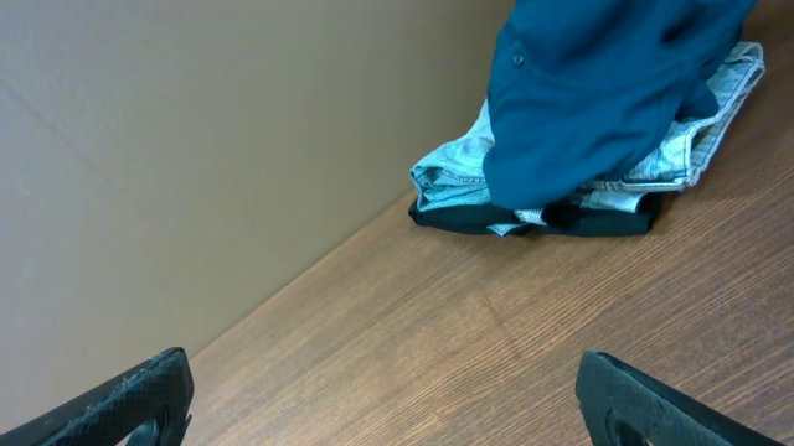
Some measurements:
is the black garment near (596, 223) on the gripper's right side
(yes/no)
yes
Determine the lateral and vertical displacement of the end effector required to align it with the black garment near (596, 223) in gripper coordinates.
6.2 inches right, 2.4 inches down
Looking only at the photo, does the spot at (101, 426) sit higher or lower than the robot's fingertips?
lower
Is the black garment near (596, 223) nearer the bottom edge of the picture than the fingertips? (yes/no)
no
